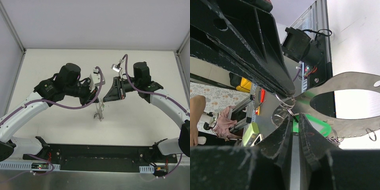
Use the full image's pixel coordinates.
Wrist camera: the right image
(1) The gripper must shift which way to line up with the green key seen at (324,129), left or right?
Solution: right
